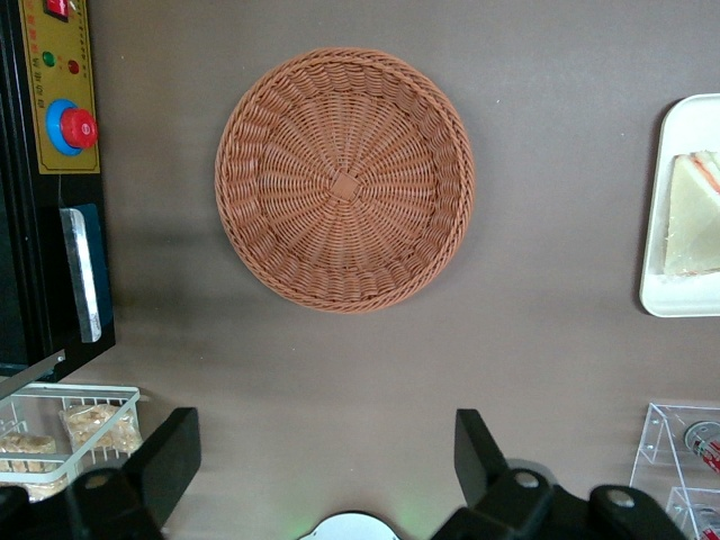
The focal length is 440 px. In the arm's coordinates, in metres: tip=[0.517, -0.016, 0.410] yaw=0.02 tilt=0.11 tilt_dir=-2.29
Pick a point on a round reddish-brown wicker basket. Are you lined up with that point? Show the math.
Round reddish-brown wicker basket: at (345, 169)
Spot straight below the gripper: (375, 239)
Error right in the image: about -0.034 m
Error up in the image: about 0.086 m
Image right, in the arm's axes = (cos(yaw), sin(yaw)) = (cos(0.02), sin(0.02)) = (1.000, 0.020)
Image up, in the arm's axes = (-sin(yaw), cos(yaw)) = (-0.020, 1.000)
Move = error right * image right + error up * image up = -0.034 * (1.000, 0.020) + 0.086 * (-0.020, 1.000) = (-0.036, 0.085) m
Goal = tip + move = (0.517, -0.016) + (-0.036, 0.085) = (0.481, 0.069) m
Length of the move = sqrt((-0.036)^2 + 0.085^2) = 0.092 m
Lined up (within 0.02 m)? 0.092 >= 0.02, so no
